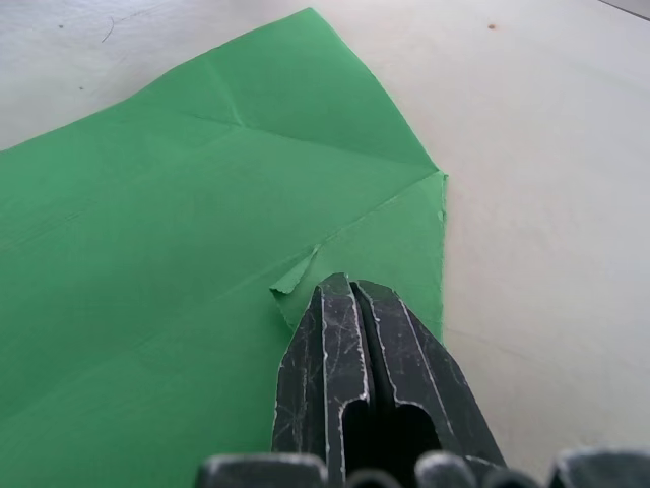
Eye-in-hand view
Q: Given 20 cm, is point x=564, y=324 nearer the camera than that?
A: yes
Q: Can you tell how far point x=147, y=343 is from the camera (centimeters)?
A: 10.1 cm
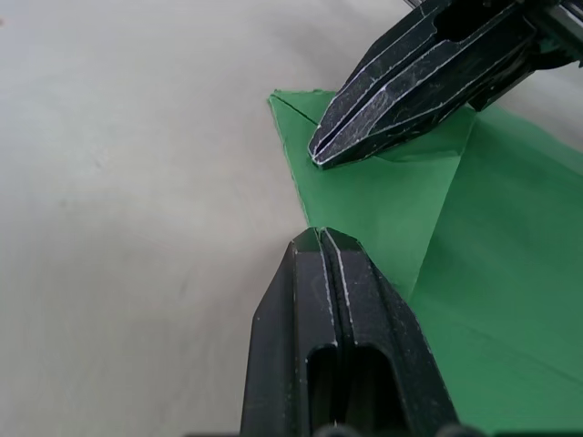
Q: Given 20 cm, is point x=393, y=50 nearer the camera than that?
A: yes
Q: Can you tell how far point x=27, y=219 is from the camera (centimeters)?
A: 8.8 cm
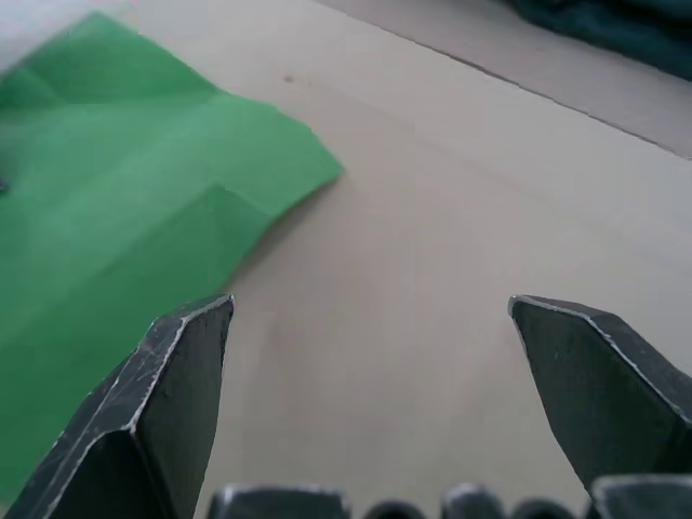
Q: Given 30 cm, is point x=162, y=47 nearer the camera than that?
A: yes
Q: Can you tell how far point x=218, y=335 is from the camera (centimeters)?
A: 9.2 cm
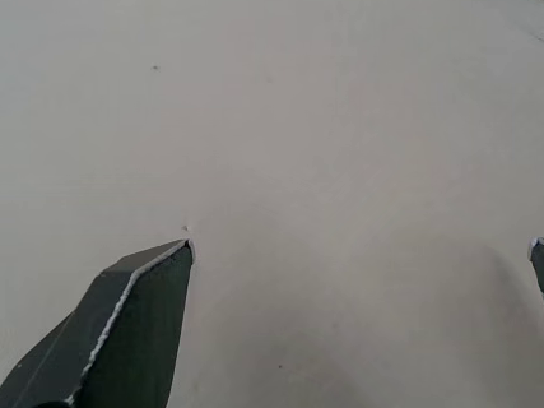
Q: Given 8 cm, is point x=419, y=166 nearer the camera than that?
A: no
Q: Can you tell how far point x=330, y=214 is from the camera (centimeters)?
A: 13.0 cm
